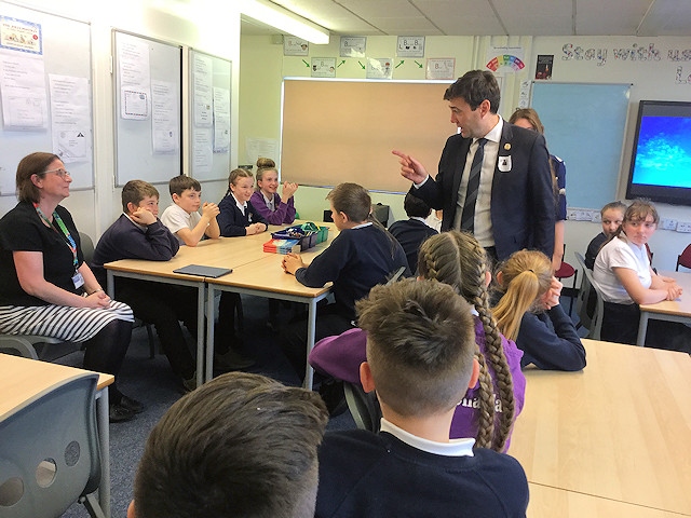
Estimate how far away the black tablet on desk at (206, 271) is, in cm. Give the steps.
Opposite edges: (177, 268), (229, 274)
True size: about 27.4 cm
Size in pixels = sqrt((229 - 177)^2 + (274 - 268)^2) = 52 px
Focal length: about 610 px
Depth = focal length * true size / size in pixels = 610 * 27.4 / 52 = 321.4 cm
